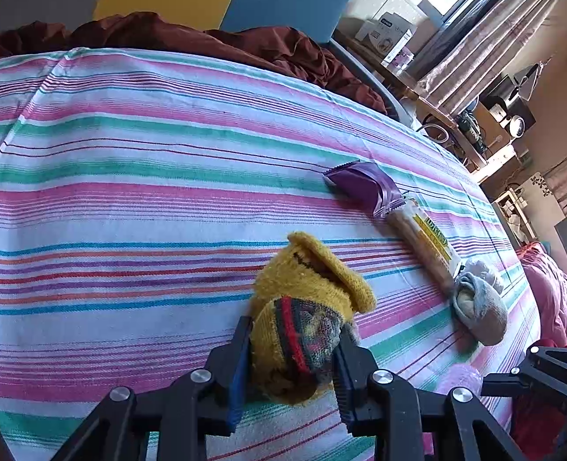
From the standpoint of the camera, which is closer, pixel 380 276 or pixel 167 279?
pixel 167 279

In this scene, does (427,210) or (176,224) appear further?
(427,210)

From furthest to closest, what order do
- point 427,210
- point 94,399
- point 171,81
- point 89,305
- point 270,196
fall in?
1. point 427,210
2. point 171,81
3. point 270,196
4. point 89,305
5. point 94,399

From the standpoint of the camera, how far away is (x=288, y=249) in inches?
4.61

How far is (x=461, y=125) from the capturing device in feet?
4.411

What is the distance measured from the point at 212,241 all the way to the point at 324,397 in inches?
3.97

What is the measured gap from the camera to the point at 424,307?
0.653 feet

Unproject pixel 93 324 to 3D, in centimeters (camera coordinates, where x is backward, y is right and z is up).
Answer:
(-8.8, -8.1, -3.8)

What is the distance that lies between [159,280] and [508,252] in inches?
27.00

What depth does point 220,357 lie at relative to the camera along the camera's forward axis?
0.271 ft

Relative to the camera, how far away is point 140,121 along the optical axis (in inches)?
6.44

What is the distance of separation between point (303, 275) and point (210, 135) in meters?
0.136

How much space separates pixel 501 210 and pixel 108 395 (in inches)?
111.53

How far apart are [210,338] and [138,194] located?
0.087 meters

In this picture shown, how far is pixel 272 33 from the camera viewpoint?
0.408 metres

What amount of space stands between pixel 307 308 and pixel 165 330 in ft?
0.205

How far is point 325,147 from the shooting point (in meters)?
0.262

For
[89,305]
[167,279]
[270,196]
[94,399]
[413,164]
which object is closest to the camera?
[94,399]

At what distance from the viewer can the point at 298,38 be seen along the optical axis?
0.438 metres

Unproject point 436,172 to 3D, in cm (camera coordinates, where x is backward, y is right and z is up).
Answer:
(-42.2, 27.2, 10.9)

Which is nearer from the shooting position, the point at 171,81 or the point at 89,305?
the point at 89,305

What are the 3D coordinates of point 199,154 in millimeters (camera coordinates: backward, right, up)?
(-173, -56, 52)

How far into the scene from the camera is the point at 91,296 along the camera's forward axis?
94 mm
